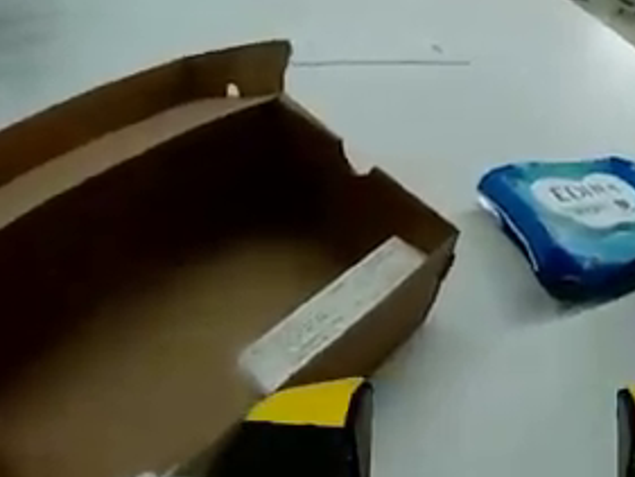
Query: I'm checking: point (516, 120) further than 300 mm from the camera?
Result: Yep
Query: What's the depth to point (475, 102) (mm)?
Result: 485 mm
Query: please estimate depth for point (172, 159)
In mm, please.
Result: 274 mm
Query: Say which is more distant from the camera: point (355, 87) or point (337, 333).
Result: Point (355, 87)
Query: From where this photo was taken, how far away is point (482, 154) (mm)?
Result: 425 mm
